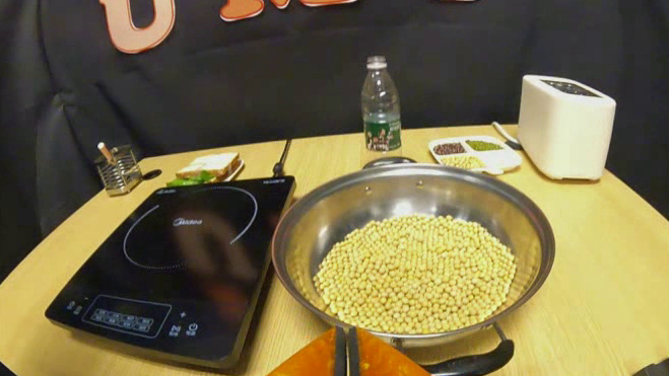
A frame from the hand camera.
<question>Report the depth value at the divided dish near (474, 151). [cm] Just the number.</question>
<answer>53.9</answer>
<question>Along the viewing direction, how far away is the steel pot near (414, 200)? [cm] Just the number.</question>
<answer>36.0</answer>
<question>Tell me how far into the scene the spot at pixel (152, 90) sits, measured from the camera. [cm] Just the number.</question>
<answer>74.2</answer>
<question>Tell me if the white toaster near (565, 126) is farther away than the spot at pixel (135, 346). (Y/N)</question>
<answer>Y</answer>
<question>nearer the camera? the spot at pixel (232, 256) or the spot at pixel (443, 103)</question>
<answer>spot at pixel (232, 256)</answer>
